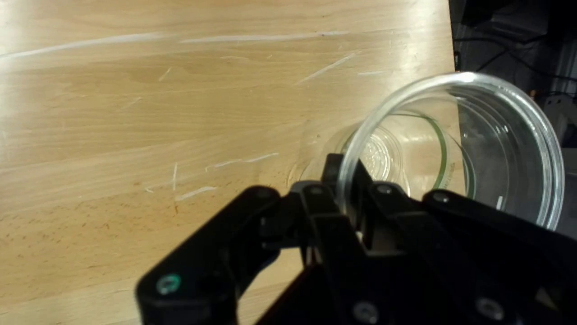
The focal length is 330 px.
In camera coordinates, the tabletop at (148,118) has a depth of 32 centimetres.
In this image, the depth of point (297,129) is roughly 34 centimetres.
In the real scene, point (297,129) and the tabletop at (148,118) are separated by 15 centimetres, point to point.
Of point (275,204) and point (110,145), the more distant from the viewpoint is point (110,145).
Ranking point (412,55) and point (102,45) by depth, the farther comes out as point (412,55).
